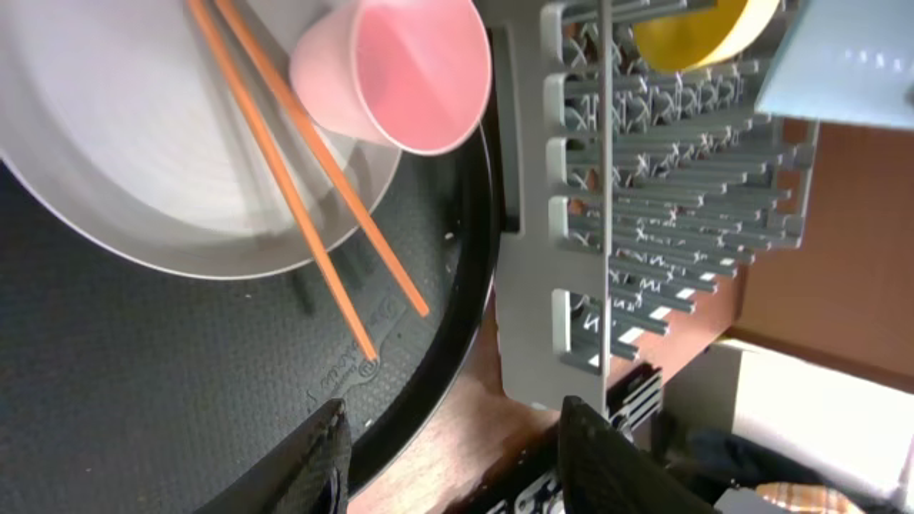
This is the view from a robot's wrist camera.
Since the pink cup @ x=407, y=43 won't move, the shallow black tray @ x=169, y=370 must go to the right in the image to meet it.
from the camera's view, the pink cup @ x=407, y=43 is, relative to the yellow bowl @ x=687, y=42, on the left.
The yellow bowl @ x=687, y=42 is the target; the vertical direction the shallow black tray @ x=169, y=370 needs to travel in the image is up.
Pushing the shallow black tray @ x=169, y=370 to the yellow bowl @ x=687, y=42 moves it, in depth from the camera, farther
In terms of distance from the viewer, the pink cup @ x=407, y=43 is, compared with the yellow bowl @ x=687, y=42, closer.
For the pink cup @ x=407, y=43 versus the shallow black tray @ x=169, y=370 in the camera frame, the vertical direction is up.
